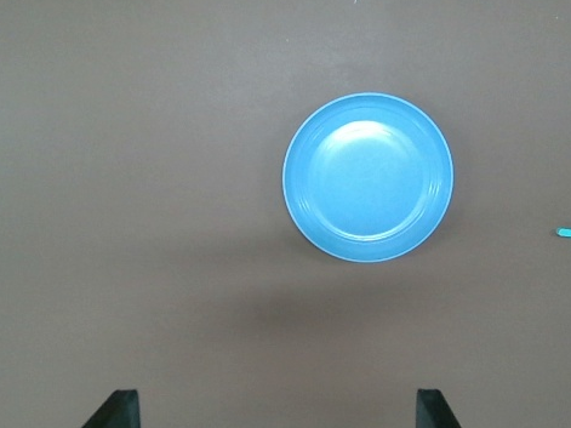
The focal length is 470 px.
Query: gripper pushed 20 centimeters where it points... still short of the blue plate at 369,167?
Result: yep
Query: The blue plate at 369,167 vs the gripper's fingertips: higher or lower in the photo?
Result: higher
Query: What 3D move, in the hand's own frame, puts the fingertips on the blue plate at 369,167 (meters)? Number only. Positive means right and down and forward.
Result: 0.081, -0.092, 0.404
